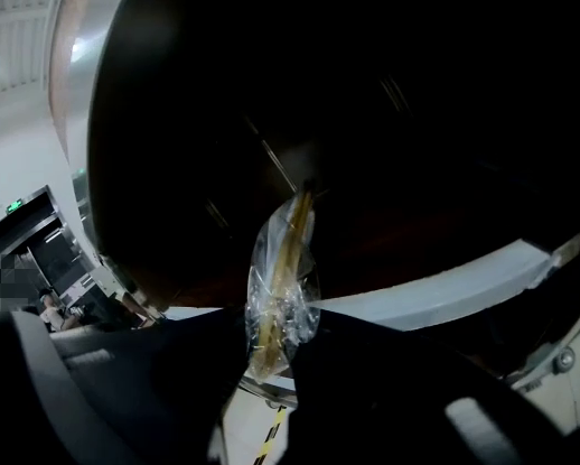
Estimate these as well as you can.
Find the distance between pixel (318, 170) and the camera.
0.448 m.

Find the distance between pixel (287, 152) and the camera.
0.445 m.

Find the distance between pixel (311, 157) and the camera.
0.433 m.

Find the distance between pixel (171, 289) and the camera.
0.438 m.

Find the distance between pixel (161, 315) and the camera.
0.385 m.

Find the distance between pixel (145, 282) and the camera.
0.379 m.

